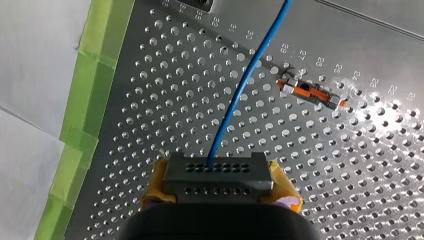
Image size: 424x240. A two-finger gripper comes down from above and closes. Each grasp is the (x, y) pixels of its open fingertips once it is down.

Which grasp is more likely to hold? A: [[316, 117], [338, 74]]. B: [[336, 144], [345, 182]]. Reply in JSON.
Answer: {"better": "A", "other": "misses"}

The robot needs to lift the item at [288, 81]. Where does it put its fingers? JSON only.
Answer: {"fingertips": [[298, 111], [316, 66]]}

